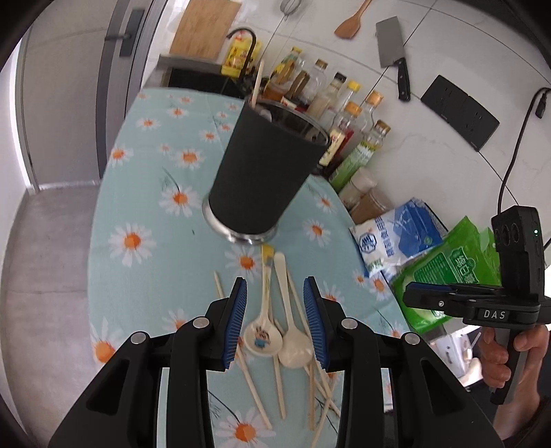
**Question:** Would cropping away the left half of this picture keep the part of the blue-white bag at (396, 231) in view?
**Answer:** yes

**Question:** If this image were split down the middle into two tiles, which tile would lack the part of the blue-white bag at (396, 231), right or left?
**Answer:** left

